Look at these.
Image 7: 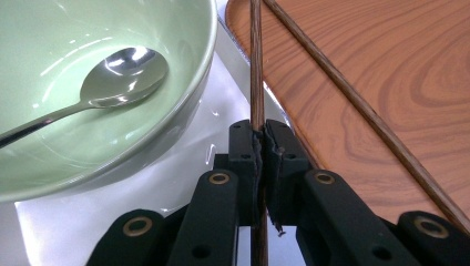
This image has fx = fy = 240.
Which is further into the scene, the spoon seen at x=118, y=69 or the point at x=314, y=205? the spoon seen at x=118, y=69
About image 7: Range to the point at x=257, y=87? 0.11 metres
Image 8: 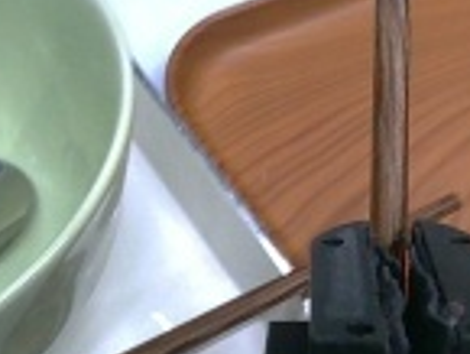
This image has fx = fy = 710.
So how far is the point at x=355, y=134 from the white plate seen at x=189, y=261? 0.06 metres
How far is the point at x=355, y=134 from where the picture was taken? 0.21 metres
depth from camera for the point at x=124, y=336 0.17 metres
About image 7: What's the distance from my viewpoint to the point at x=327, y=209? 0.06 metres
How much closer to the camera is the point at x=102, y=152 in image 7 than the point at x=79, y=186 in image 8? 0.05 metres
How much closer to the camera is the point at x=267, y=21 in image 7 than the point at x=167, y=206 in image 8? 0.03 metres
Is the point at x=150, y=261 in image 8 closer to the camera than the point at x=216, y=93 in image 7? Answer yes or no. no
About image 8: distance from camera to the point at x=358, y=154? 0.21 metres
